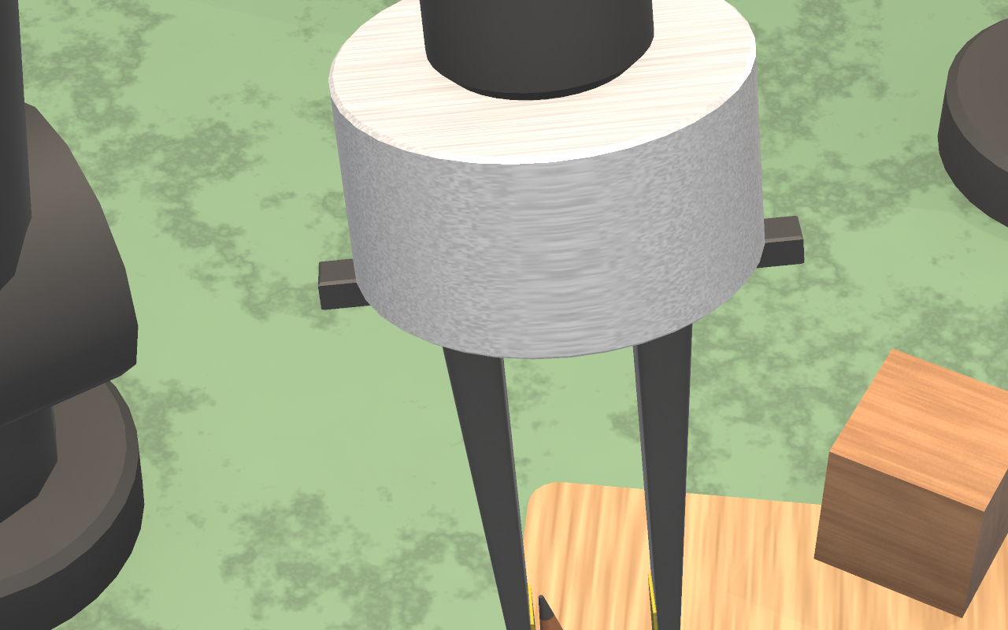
Q: What's the depth to the surface at x=339, y=228 (centimeters)? Answer in JSON.
A: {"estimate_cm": 112.8}
Q: Seen from the camera, which is farther off, the surface at x=251, y=36 or the block at x=919, y=484? Answer in JSON.
A: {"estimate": "surface at x=251, y=36"}
Q: Need the farther of the surface at x=60, y=601 and the surface at x=840, y=183 from the camera. Answer in JSON.
A: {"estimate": "surface at x=840, y=183"}
Q: What distance is there between the block at x=919, y=484 and the surface at x=87, y=549 (centimeters)? Answer in JSON.
A: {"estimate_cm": 28.6}
Q: Q: distance between the surface at x=339, y=228 and the surface at x=116, y=390 (centimeters)? Answer in JSON.
A: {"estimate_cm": 14.6}
Q: In three-dimensional space, how far apart are the surface at x=840, y=183 and the surface at x=251, y=36 (centimeters)? Answer in JSON.
A: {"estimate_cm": 26.4}
Q: How far is the surface at x=60, y=601 to the surface at x=160, y=541 (centimeters)? Answer in JSON.
A: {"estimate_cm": 5.3}
